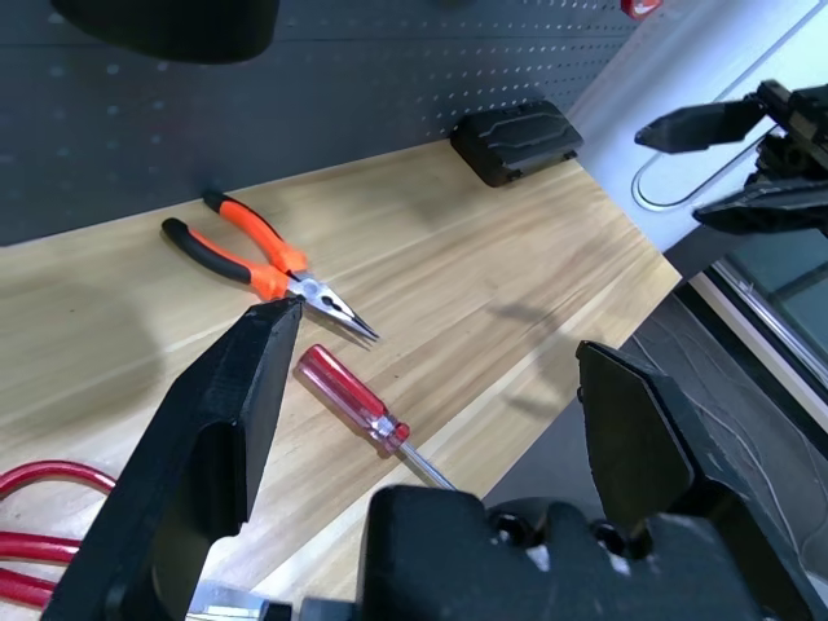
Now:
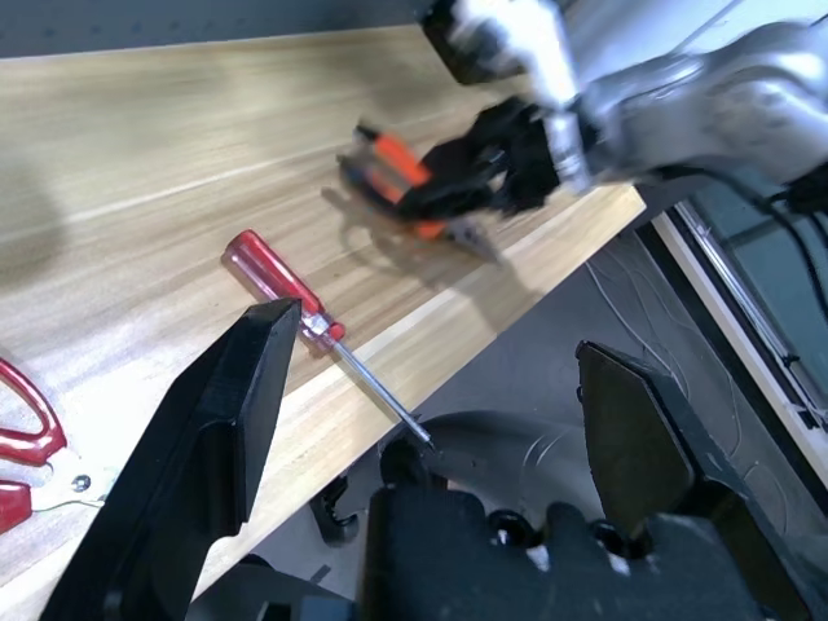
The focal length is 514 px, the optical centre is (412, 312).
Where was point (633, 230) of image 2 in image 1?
[673, 294]
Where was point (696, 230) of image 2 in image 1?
[739, 287]
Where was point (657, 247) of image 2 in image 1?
[701, 309]
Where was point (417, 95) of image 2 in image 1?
[452, 201]
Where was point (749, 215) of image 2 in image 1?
[791, 266]
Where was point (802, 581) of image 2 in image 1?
on the gripper
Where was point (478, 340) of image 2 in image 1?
[534, 427]
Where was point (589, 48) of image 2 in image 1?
[604, 134]
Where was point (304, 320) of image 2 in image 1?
[371, 422]
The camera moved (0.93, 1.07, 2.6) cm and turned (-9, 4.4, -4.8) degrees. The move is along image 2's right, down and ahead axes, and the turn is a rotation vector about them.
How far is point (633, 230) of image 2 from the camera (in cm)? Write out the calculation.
Match in image 1: (673, 294)
Lens distortion: small
With the camera's turn undone = (673, 294) rotated by (9, -4.4, 4.8) degrees = (632, 234)
Parallax in y = 234 - 230 = 4 px, too small to triangulate
Estimated depth ≈ 185.8 cm
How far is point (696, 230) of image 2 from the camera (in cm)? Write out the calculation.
Match in image 1: (739, 287)
Lens distortion: small
With the camera's turn undone = (739, 287) rotated by (9, -4.4, 4.8) degrees = (695, 233)
Parallax in y = 233 - 230 = 3 px, too small to triangulate
Estimated depth ≈ 182.0 cm
